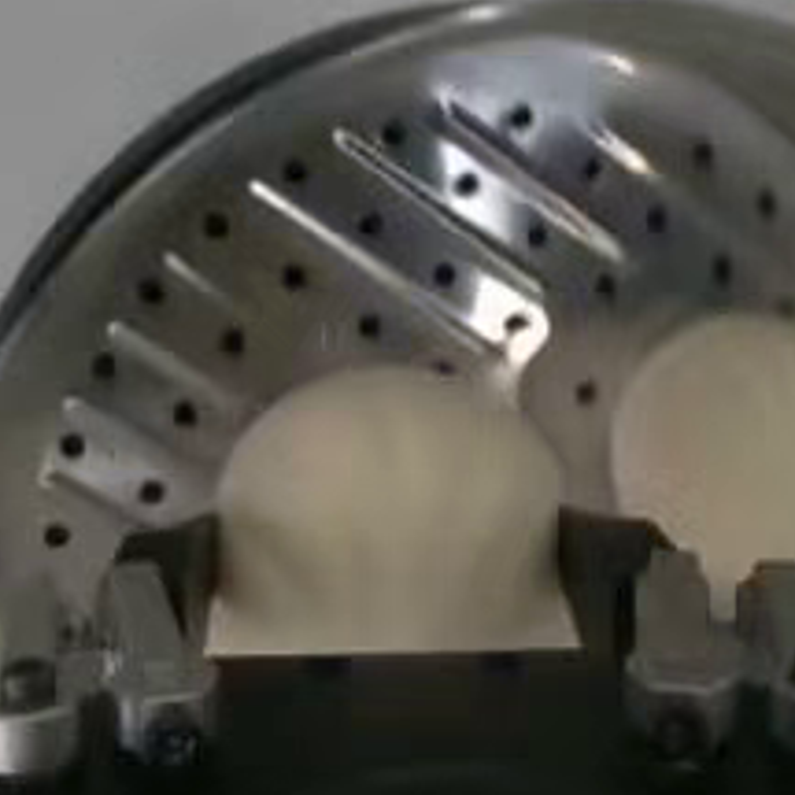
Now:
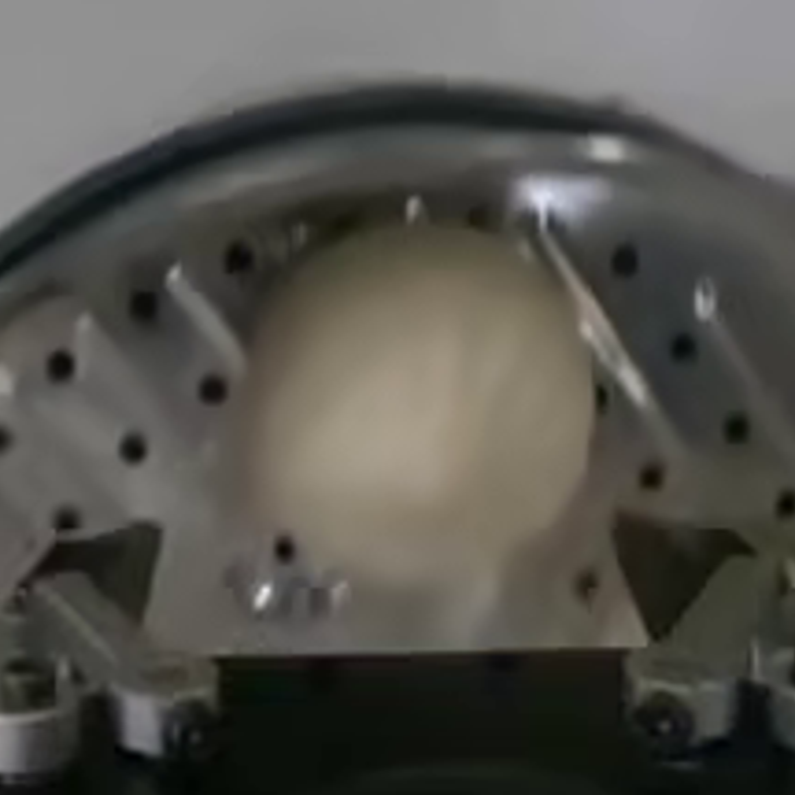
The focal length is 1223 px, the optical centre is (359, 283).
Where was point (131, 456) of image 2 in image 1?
[185, 425]
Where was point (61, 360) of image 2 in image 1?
[102, 362]
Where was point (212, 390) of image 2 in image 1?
[233, 344]
